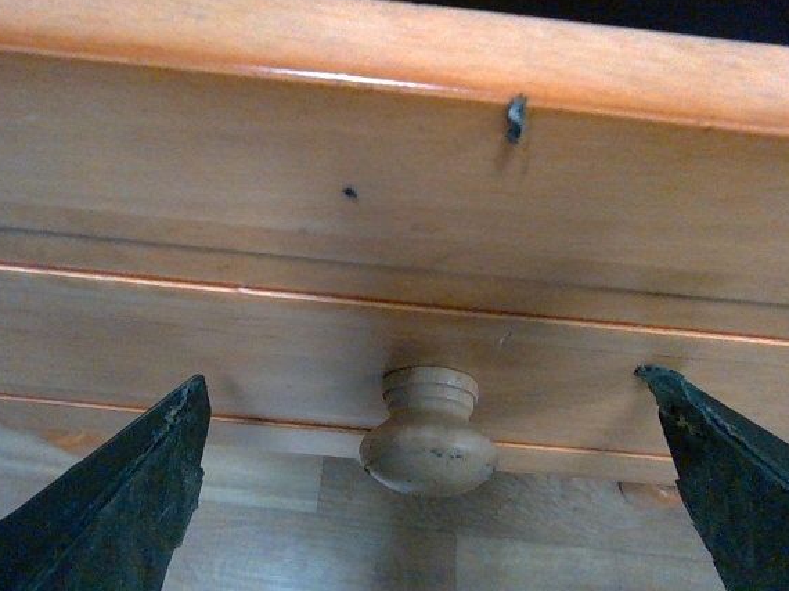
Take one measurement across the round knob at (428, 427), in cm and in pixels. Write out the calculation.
True size: about 2.3 cm
Edges: (428, 366), (428, 496)
Size in pixels = 496 - 366 = 130 px
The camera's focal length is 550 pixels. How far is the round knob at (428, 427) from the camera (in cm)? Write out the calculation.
Distance = focal length * true size / size in pixels = 550 * 2.3 / 130 = 9.7 cm
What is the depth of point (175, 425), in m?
0.08
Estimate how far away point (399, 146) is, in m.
0.06
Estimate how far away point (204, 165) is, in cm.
6.3
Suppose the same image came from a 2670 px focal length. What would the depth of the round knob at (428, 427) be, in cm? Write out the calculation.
Distance = focal length * true size / size in pixels = 2670 * 2.3 / 130 = 47.2 cm
